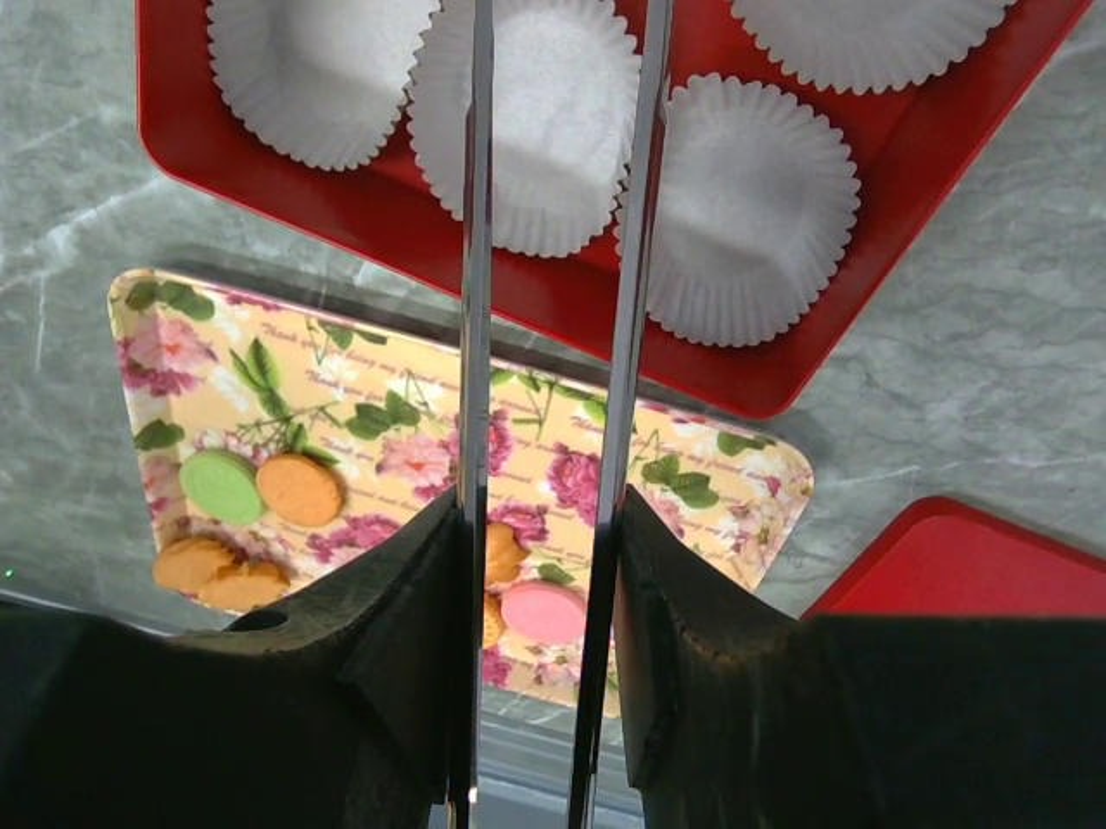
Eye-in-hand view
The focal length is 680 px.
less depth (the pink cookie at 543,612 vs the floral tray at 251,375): floral tray
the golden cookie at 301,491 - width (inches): 1.6
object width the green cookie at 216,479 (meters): 0.043
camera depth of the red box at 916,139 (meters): 0.186
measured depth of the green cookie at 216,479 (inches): 13.0
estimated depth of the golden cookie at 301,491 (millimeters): 324
